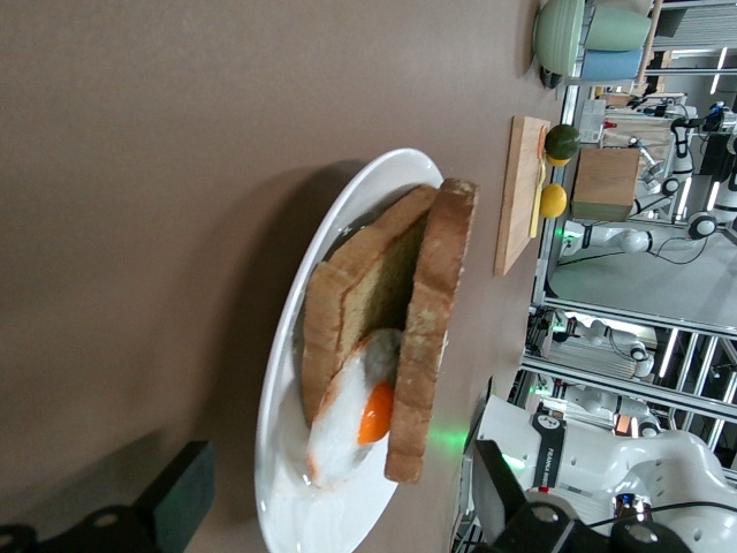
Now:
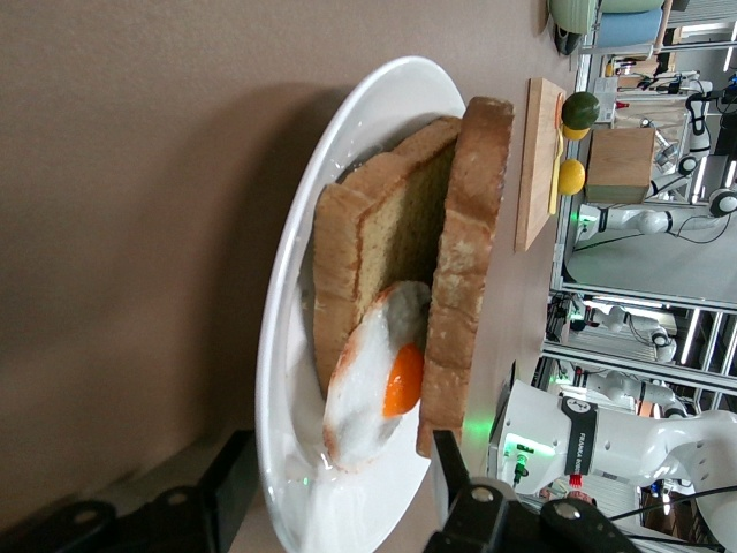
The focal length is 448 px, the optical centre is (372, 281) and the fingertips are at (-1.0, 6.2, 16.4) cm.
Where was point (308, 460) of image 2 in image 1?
[292, 480]
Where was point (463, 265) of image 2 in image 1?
[426, 328]
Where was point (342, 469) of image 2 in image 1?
[321, 488]
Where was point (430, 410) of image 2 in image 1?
[396, 442]
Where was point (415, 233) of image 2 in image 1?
[391, 288]
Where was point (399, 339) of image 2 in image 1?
[373, 379]
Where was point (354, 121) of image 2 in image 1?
[343, 210]
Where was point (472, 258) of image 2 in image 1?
[434, 323]
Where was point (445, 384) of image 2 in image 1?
[409, 421]
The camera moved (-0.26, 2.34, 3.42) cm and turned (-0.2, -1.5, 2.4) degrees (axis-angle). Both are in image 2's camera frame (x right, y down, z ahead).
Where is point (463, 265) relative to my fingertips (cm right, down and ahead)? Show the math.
In image 1: (426, 328)
Lens distortion: small
Corrected for the turn = (426, 328) rotated by (0.2, 1.5, -2.4) degrees = (440, 324)
Disparity in y = 324 - 265 = 59 px
Pixels from centre = 324 - 281 = 43 px
Depth = (focal length * move down - pixels from centre * move ahead) / disparity = (448 * 2.34 - 43 * 3.42) / 59 = (1048.32 - 147.06) / 59 = 901.26 / 59 = 15.3 cm
Right of the camera = (x - centre x) * depth / focal length = (463 - 372) * 15.3 / 448 = 3.1 cm
Down from the camera = (y - centre y) * depth / focal length = (265 - 281) * 15.3 / 448 = -0.5 cm
From the fingertips = (right, down, depth) - fingertips = (3.1, -0.5, 15.3) - (-1.0, 6.2, 16.4) = (4.1, -6.7, -1.1) cm
Between the fingers? no
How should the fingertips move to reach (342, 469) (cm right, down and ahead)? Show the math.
In image 1: (321, 488)
Lens distortion: small, but the point shifts too little to triangulate reliably
Depth by eye ≈ 18.8 cm
Right of the camera = (x - centre x) * depth / focal length = (342 - 372) * 18.8 / 448 = -1.3 cm
Down from the camera = (y - centre y) * depth / focal length = (469 - 281) * 18.8 / 448 = 7.9 cm
From the fingertips = (right, down, depth) - fingertips = (-1.3, 7.9, 18.8) - (-1.0, 6.2, 16.4) = (-0.3, 1.7, 2.4) cm
Between the fingers? no
